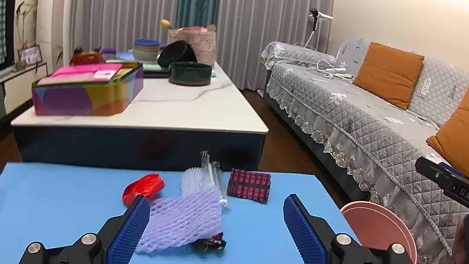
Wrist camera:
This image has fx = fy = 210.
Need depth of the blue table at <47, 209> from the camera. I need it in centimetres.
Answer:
About 26.2 cm.
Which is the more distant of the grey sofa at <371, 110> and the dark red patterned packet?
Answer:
Looks like the grey sofa.
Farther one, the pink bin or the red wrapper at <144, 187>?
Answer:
I'd go with the pink bin.
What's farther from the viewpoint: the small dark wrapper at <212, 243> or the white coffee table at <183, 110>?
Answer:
The farther one is the white coffee table.
